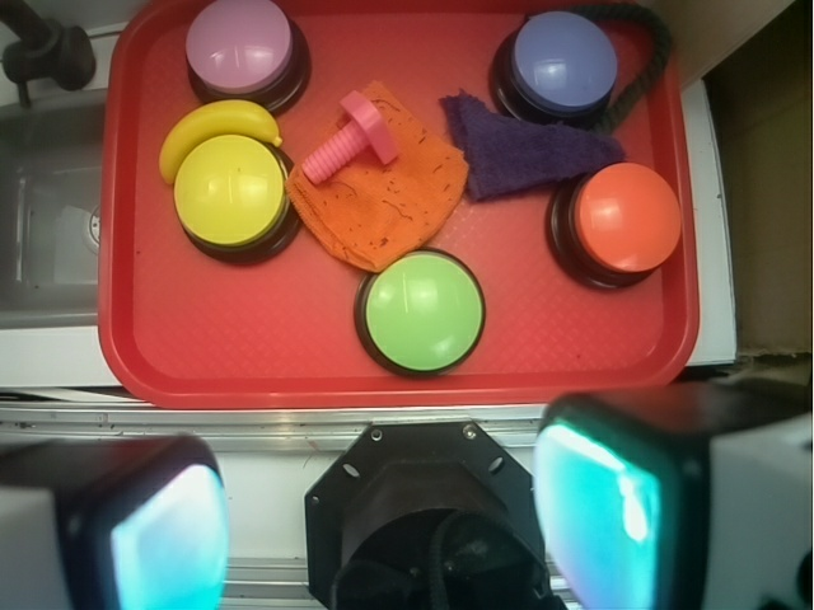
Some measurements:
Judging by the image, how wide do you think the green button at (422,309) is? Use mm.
83 millimetres
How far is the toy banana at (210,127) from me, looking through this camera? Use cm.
26.1 centimetres
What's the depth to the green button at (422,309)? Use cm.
25.4 centimetres
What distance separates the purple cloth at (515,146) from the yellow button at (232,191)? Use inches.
7.3 inches
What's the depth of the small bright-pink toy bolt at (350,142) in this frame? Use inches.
10.2 inches
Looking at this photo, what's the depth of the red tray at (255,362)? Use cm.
28.4 centimetres
